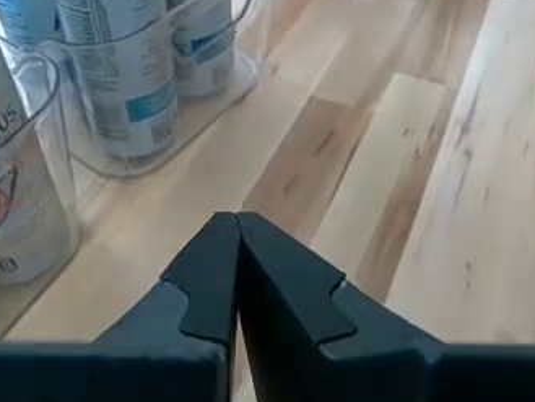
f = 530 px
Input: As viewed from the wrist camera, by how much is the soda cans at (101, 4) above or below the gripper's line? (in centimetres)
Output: 3.4 cm up
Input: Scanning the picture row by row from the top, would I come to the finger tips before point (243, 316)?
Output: yes
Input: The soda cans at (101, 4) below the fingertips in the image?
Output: no
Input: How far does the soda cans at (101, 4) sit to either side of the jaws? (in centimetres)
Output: 5.3 cm to the left
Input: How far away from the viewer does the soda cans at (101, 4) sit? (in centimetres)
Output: approx. 24.2 cm
